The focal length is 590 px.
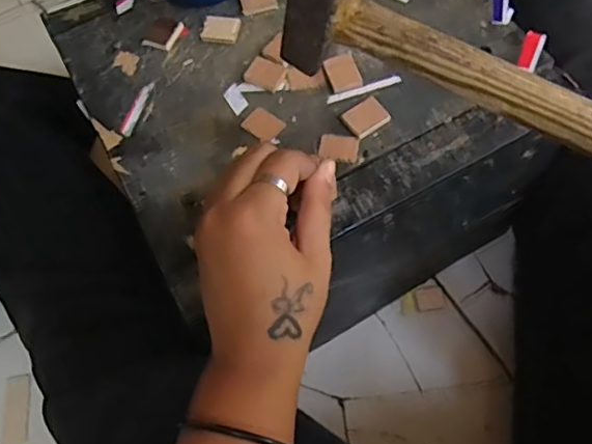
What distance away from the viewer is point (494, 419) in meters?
0.480

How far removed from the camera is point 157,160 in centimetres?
37.1

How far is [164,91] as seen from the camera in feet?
1.293

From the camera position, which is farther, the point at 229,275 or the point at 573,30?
the point at 573,30

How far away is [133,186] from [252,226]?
0.125 metres

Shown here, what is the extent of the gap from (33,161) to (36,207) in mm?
51

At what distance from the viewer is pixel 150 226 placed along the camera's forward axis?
1.152ft

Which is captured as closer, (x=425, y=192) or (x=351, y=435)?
(x=425, y=192)

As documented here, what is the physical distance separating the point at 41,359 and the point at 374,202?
26.9 centimetres

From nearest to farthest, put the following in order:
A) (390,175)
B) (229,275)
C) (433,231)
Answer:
(229,275) → (390,175) → (433,231)

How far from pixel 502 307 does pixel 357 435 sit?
0.560 feet

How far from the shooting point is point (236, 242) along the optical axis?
274 millimetres

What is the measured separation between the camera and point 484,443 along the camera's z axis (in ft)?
1.550

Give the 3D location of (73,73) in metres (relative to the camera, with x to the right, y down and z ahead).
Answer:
(-0.155, -0.103, 0.408)

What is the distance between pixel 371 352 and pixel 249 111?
0.247 m

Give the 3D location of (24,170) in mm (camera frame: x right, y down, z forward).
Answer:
(-239, -45, 517)

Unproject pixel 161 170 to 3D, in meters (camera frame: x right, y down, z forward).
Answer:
(-0.084, -0.032, 0.367)

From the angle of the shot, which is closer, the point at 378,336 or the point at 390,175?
the point at 390,175

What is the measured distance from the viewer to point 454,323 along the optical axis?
516 millimetres

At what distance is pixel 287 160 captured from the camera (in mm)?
291

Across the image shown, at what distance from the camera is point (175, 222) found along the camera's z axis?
1.151ft

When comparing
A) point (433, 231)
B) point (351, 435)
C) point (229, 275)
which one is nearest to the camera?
point (229, 275)

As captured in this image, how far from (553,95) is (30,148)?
46.6 centimetres
